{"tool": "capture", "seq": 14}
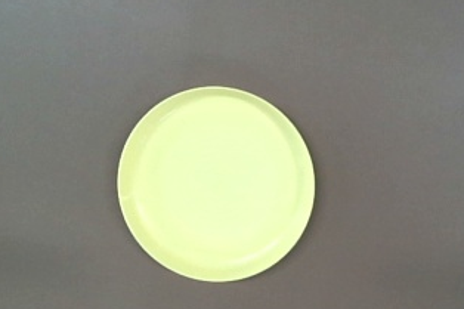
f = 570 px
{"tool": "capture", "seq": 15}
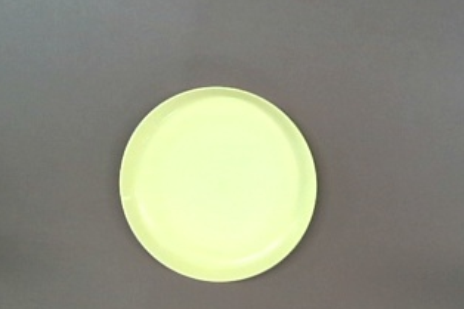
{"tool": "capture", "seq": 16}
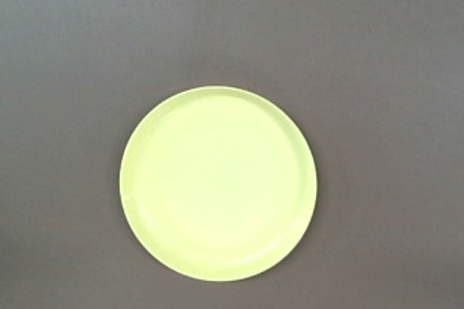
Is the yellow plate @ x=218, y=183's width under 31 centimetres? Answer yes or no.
yes
